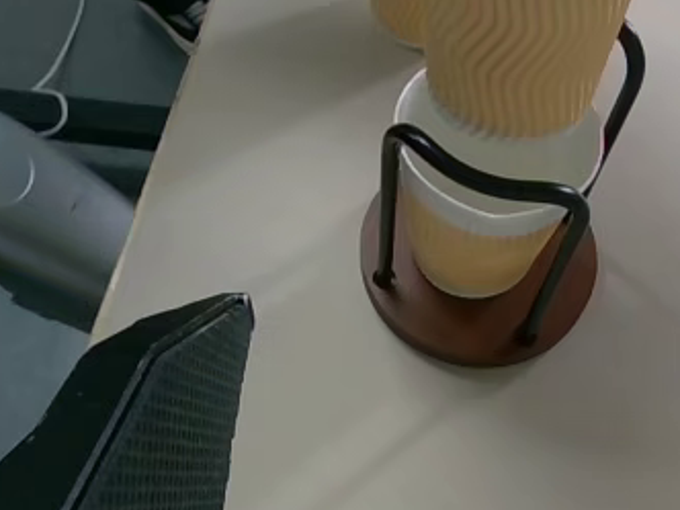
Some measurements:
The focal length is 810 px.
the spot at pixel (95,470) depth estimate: 0.066 meters
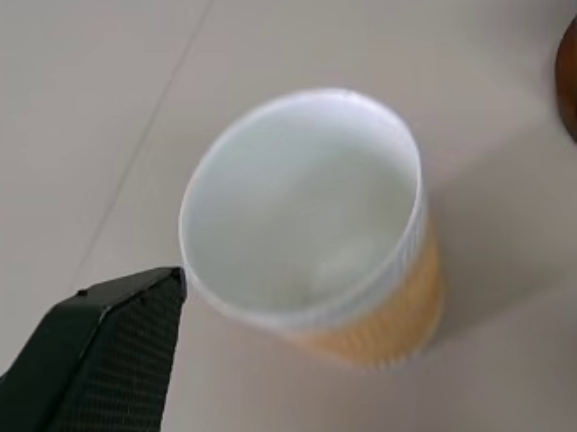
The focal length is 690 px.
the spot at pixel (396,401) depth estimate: 0.246 meters
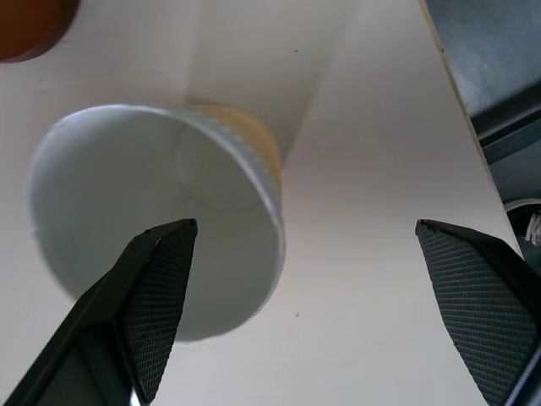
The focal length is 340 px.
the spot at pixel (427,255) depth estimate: 0.099 meters
